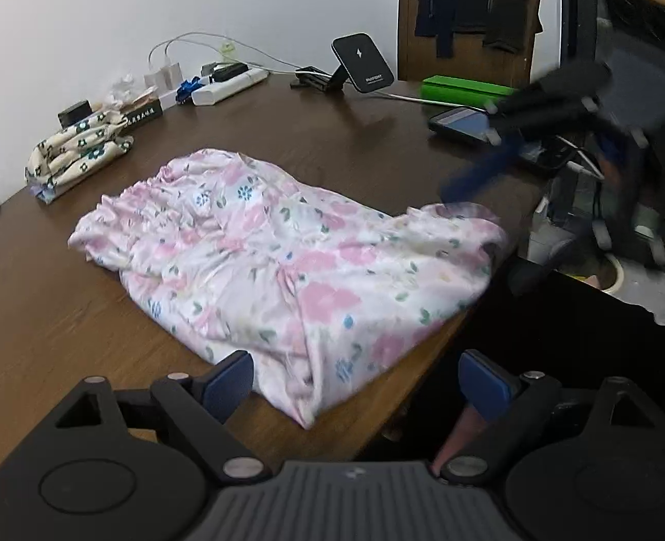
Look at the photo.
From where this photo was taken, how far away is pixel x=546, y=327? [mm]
316 millimetres
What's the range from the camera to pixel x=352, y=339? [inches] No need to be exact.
7 inches
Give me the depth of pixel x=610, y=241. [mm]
135 millimetres
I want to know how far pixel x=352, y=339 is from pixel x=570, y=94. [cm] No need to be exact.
18 centimetres
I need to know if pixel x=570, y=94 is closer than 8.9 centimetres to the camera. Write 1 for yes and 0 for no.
0
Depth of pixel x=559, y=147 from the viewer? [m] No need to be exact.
0.30 metres
